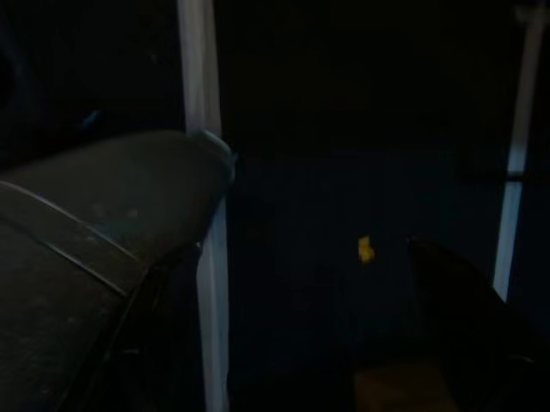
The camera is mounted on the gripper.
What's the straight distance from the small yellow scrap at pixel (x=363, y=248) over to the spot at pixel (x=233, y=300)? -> approx 287 mm
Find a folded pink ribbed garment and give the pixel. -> I can't find the folded pink ribbed garment in this picture.
